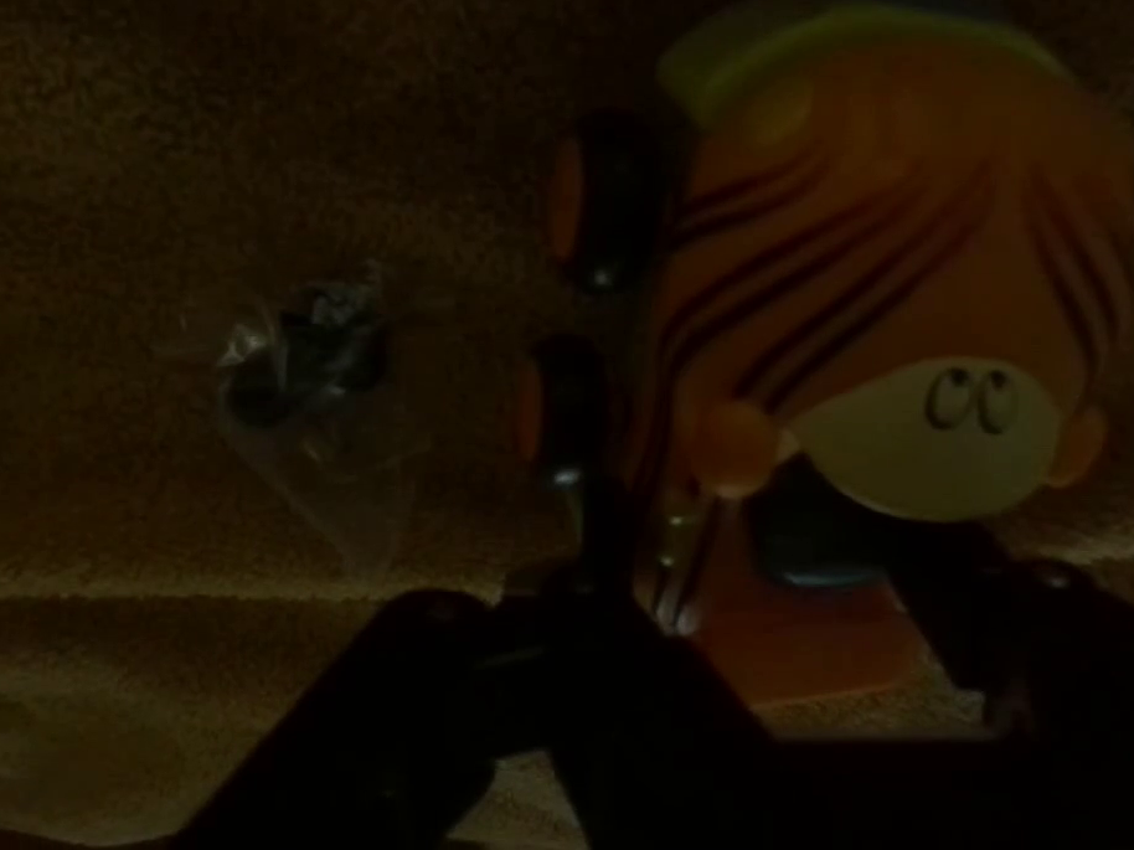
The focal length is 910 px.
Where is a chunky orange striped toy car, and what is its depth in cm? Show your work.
Location: (895, 227)
Edge pixels: (640, 510), (1051, 56)
Span in pixels = sqrt((1051 - 640)^2 + (510 - 56)^2) = 612 px
Physical span ≈ 8.7 cm
Depth = focal length * physical span / span in pixels = 910 * 8.7 / 612 = 12.9 cm
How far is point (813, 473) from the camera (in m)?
0.135
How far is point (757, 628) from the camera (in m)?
0.150
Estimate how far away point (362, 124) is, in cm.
16.3
